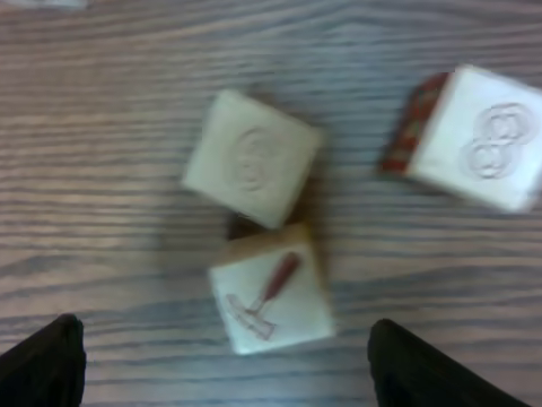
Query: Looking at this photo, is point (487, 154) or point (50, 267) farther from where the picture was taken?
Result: point (50, 267)
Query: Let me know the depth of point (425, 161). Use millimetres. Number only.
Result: 99
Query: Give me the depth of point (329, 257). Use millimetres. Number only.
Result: 134
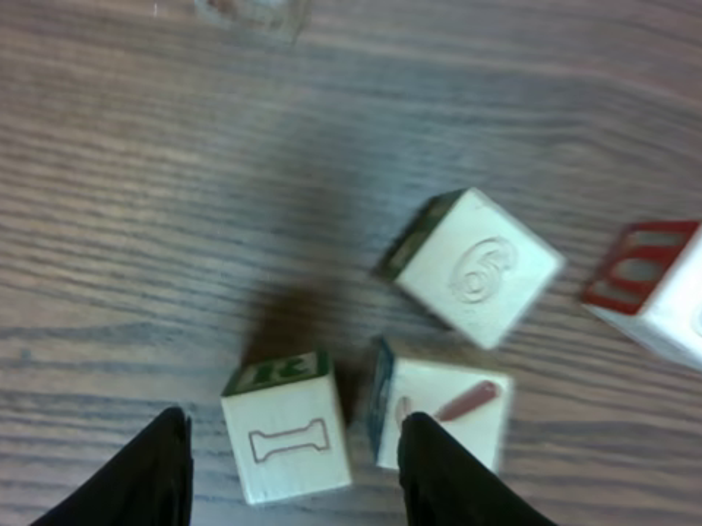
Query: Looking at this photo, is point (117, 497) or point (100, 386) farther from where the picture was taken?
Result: point (100, 386)
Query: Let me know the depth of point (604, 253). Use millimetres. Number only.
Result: 152
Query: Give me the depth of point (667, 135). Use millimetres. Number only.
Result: 151
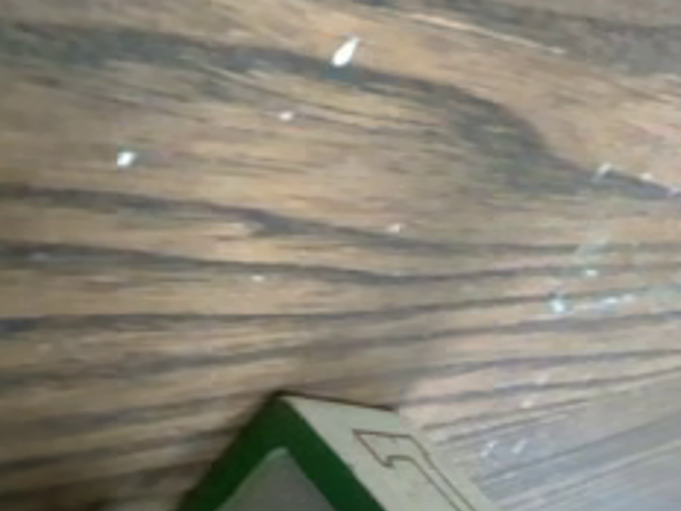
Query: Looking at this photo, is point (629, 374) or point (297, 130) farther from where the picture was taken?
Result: point (629, 374)
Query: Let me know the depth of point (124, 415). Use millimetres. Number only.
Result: 86
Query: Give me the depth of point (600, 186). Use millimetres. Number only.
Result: 123
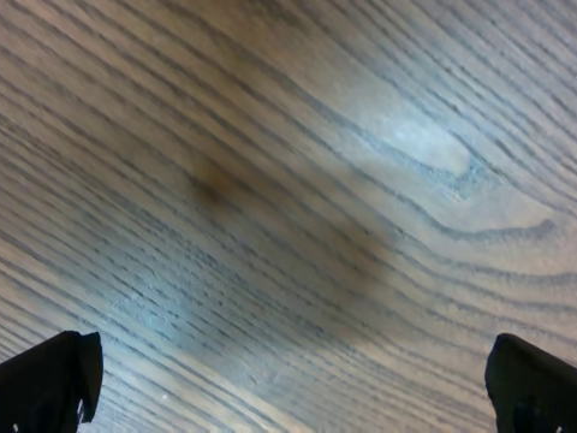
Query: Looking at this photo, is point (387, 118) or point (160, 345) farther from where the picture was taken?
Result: point (160, 345)
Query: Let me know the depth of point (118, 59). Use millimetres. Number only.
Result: 126
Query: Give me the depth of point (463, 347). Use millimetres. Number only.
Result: 154
